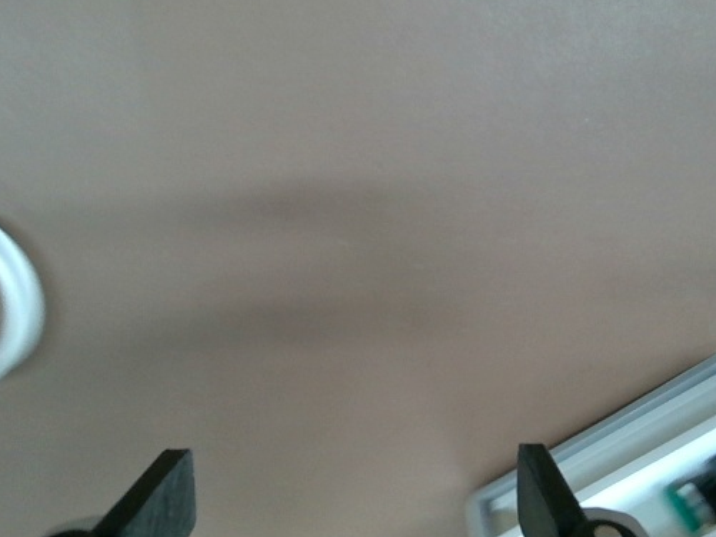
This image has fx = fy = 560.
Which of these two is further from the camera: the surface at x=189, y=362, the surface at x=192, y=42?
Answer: the surface at x=189, y=362
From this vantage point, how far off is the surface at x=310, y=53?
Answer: roughly 40.4 centimetres
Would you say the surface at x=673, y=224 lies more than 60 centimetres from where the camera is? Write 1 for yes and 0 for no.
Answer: 0
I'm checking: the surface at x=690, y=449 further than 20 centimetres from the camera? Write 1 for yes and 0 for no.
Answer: 1
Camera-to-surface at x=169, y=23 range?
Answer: roughly 40.5 centimetres
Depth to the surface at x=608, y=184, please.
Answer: roughly 41.4 centimetres
